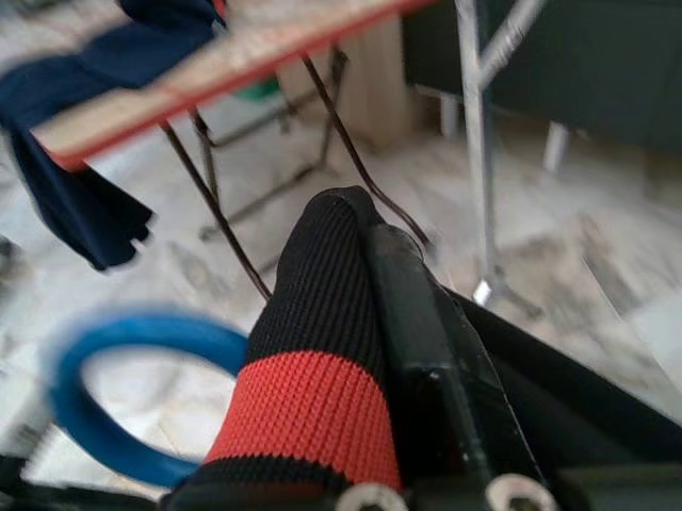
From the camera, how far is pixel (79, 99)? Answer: 520 mm
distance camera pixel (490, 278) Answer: 740 mm
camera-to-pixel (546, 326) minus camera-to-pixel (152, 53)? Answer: 454 mm
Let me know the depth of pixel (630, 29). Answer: 916 mm
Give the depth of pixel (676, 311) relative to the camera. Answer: 963 mm
